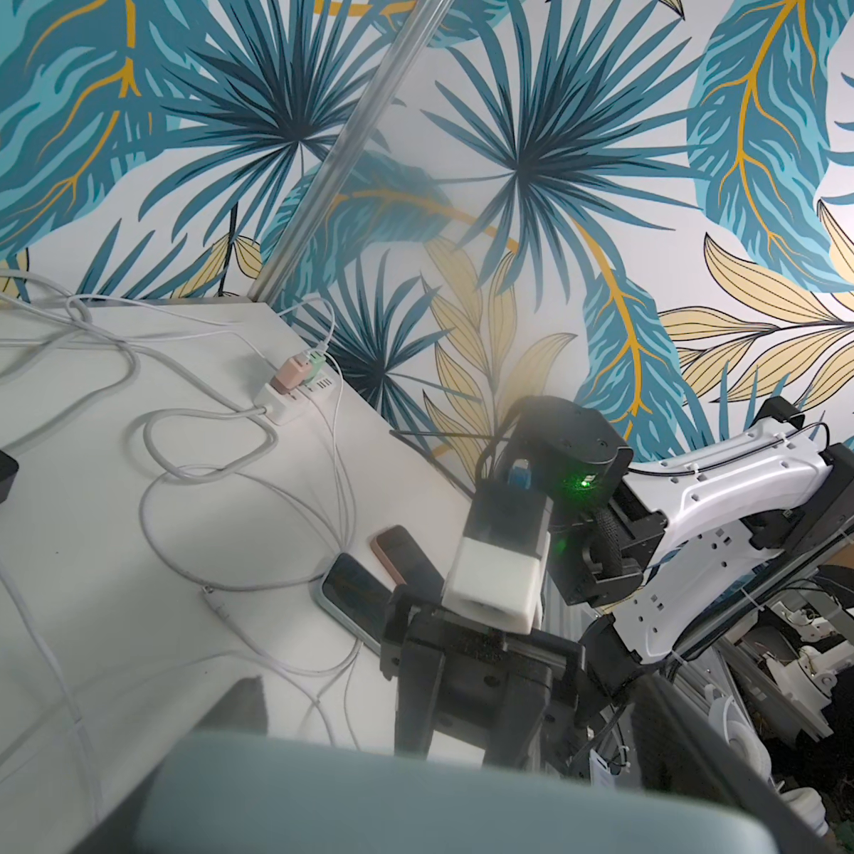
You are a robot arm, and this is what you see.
[request] Which side would I find the phone seen at (351, 594) on relative to my fingers, left or right?
[reply] left
[request] Report the distance the phone seen at (351, 594) lies ahead of the fingertips along the gripper's heading.
[reply] Around 31.9 cm to go.
